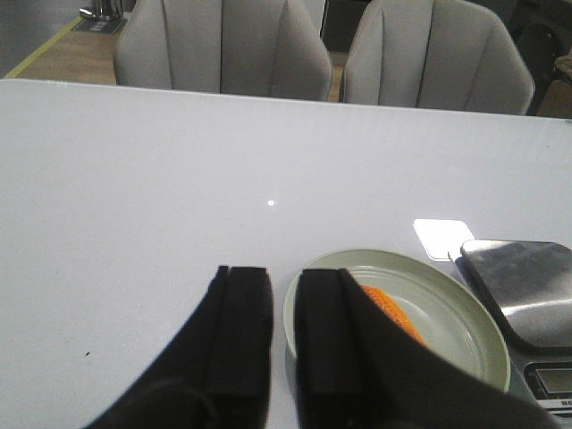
sensor-to-pixel column 369, row 25 distance	108.6 cm.
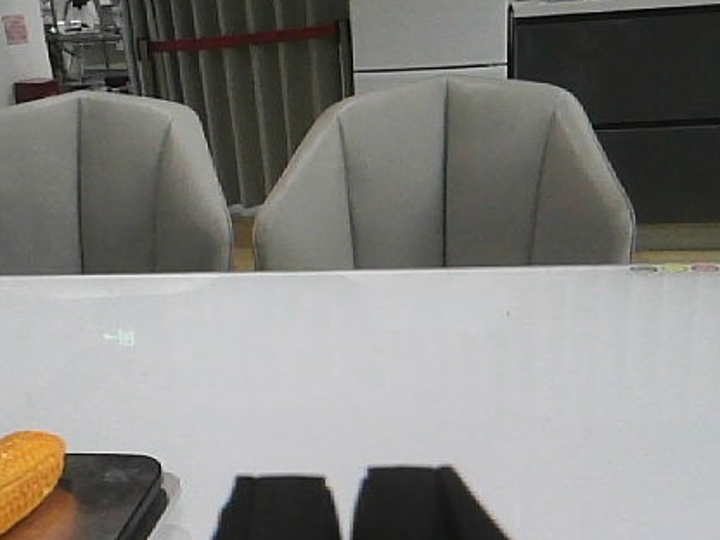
sensor-to-pixel column 488, row 237 distance	115.6 cm.
